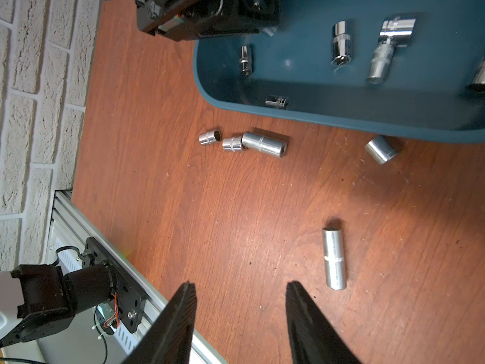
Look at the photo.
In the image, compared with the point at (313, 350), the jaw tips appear higher.
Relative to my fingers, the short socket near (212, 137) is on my left.
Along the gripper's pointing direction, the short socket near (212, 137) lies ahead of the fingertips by 18.3 cm.
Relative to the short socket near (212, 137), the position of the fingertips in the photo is lower.
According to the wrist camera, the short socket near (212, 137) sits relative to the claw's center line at 2.0 cm up.
